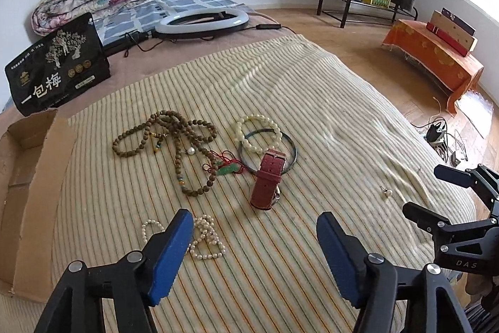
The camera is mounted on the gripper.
The real-world width of the red-strapped watch is close to 2.0cm.
The distance from the camera to the striped cloth at (x=264, y=309) comes out to 15.7cm.
From one end to the other, the red-strapped watch is roughly 5.3cm.
In this image, the depth of the red-strapped watch is roughly 18.2cm.
